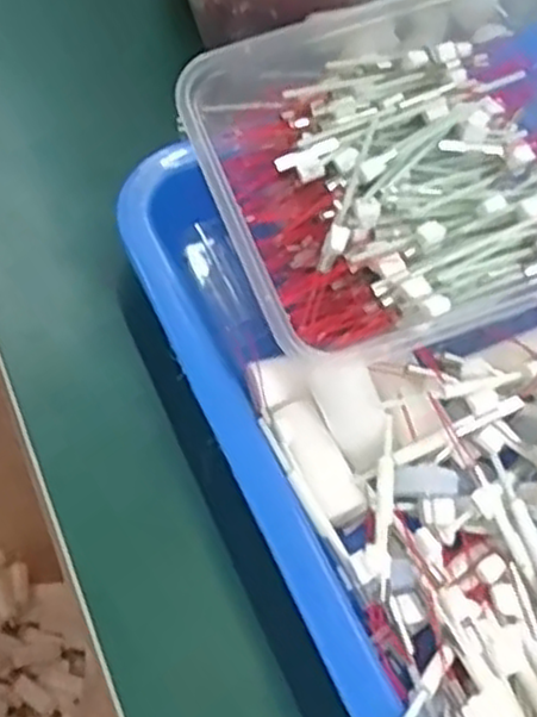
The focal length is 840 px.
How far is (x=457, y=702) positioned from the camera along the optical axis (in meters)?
0.253

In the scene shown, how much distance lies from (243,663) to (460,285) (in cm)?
14.9

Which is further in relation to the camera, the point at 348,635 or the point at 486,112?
the point at 486,112

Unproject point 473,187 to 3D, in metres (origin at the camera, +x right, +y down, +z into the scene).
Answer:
(0.072, -0.062, 0.309)

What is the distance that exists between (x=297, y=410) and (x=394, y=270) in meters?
0.058

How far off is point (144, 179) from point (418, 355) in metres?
0.124

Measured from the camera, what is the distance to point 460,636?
26.4cm

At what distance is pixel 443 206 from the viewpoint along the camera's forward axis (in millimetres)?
304

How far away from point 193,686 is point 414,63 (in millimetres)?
236

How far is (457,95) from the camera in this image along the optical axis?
313mm

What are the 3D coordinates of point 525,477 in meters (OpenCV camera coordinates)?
(0.083, 0.037, 0.299)

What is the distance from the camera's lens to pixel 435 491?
288mm

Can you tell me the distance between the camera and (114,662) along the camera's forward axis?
1.012 feet

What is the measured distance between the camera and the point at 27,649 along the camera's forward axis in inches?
35.94

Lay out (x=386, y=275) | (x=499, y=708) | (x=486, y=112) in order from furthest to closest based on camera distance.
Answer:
(x=486, y=112) > (x=386, y=275) > (x=499, y=708)

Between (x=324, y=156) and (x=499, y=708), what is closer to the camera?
(x=499, y=708)

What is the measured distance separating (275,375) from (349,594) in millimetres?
76

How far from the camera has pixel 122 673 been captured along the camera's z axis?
1.011 feet

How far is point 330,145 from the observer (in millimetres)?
295

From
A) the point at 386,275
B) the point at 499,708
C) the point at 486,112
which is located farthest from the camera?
the point at 486,112

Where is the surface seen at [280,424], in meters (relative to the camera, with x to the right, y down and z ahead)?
(0.003, 0.021, 0.288)
